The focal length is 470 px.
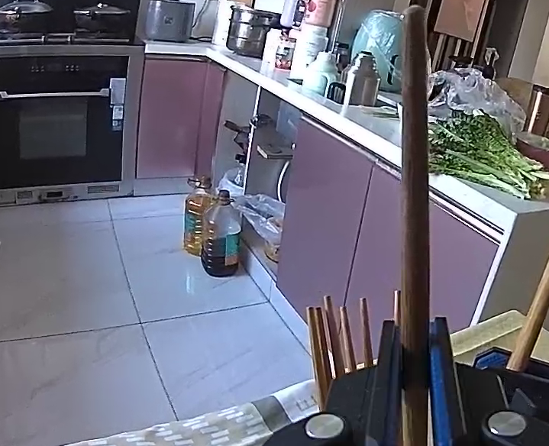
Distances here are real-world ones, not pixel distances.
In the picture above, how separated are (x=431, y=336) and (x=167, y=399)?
4.388 feet

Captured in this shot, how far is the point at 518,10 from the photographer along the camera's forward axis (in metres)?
3.713

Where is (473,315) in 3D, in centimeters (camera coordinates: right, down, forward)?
(37.4, 18.2, 83.2)

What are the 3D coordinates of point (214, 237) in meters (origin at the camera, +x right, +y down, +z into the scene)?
(-0.243, 0.055, 1.866)

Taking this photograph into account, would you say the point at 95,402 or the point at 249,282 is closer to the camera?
the point at 95,402

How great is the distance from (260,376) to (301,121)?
0.794 m

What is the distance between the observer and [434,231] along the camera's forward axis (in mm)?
916

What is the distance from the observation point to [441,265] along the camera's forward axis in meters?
0.903

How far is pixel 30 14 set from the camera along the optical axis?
192.8 cm

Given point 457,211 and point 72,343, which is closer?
point 457,211

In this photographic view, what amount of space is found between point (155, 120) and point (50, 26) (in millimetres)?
755

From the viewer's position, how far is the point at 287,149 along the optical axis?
5.479 ft

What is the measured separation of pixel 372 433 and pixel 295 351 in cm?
152.2

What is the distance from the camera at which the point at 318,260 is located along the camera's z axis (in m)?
1.403

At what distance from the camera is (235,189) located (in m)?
1.965

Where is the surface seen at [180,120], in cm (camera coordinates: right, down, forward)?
(-49.5, -50.7, 233.1)

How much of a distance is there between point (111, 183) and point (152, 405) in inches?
53.61

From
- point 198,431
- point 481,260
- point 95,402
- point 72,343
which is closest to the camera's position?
point 198,431

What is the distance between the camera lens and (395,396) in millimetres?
86

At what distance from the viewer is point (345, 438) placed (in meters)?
0.076

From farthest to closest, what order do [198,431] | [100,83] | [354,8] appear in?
[100,83] > [354,8] > [198,431]

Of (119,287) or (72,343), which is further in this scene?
(119,287)

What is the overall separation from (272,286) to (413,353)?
5.407 feet
